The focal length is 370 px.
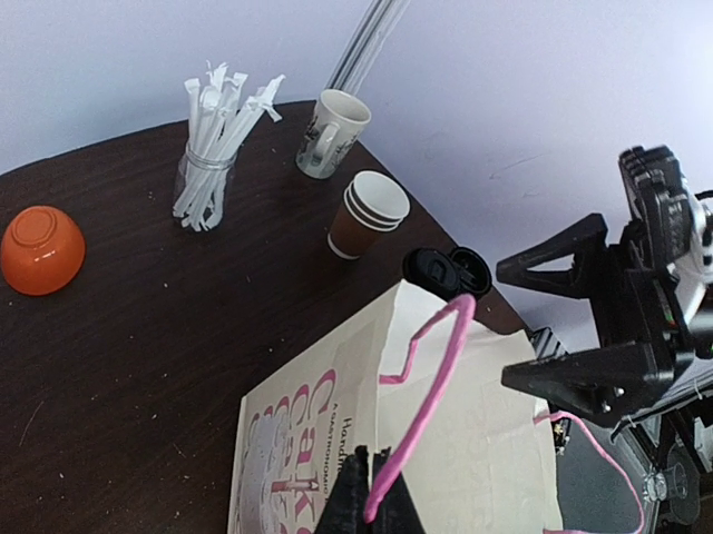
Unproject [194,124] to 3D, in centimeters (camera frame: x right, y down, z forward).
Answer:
(-17.7, -15.8, 33.5)

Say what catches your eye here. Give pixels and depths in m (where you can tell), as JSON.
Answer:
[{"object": "paper bag", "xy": [302, 446]}, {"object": "mug", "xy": [325, 136], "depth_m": 0.528}]

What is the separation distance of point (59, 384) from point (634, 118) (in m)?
0.88

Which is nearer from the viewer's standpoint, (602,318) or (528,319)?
(602,318)

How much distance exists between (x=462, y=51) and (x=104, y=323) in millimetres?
734

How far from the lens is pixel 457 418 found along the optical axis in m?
0.25

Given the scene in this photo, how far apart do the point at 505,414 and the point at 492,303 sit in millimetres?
483

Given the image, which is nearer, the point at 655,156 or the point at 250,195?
the point at 655,156

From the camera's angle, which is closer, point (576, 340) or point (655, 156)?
point (655, 156)

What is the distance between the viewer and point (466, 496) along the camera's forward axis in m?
0.22

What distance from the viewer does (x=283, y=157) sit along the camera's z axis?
63.3 centimetres

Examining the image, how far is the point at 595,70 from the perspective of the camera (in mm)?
486

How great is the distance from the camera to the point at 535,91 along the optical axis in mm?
569

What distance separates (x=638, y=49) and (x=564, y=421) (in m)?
0.67

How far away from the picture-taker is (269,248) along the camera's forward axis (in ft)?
1.68

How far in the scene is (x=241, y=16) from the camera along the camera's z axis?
1.570 ft

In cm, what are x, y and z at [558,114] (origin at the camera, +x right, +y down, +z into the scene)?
(33.9, -29.1, 56.0)

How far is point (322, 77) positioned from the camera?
2.491ft
